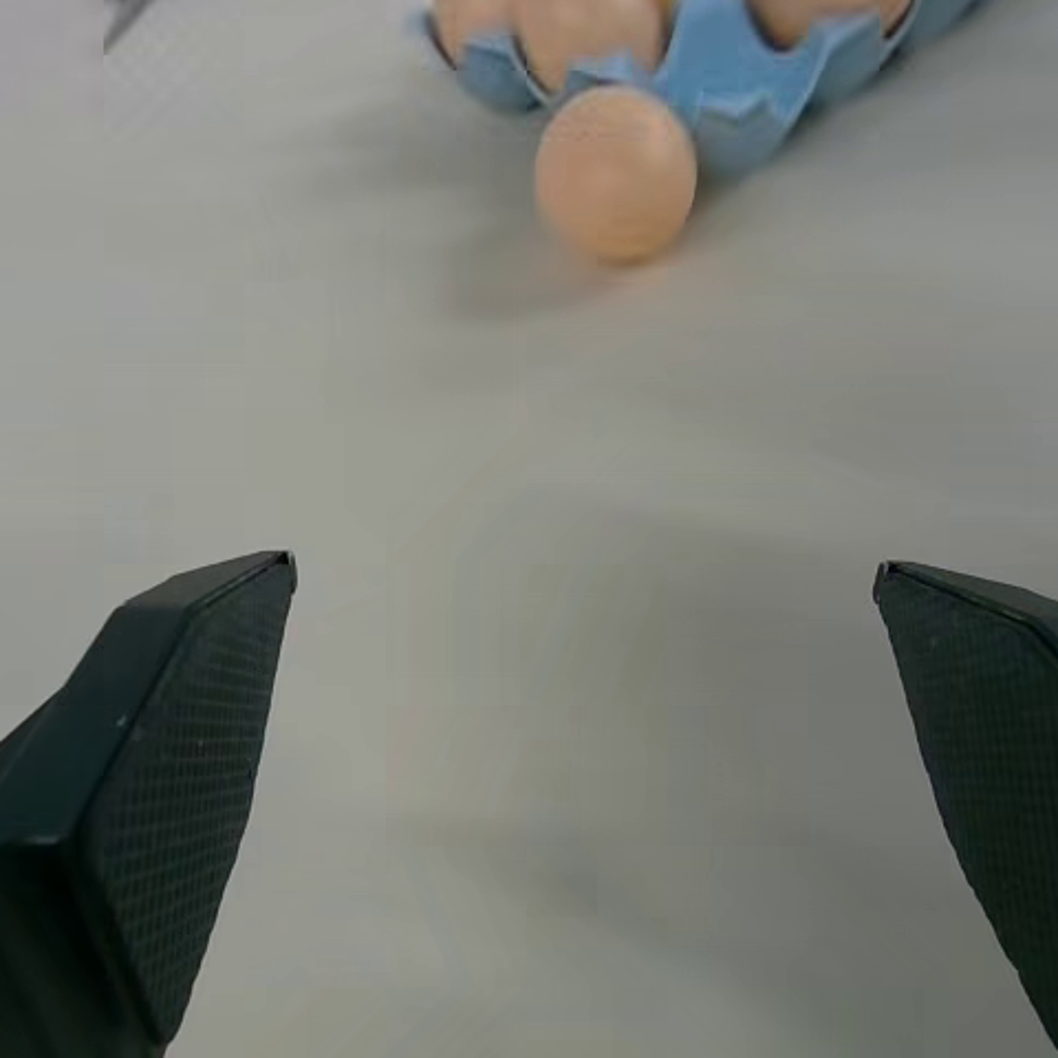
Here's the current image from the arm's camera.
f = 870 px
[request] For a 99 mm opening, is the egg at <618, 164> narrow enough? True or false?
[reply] True.
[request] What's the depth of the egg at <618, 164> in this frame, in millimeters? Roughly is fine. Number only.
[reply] 209
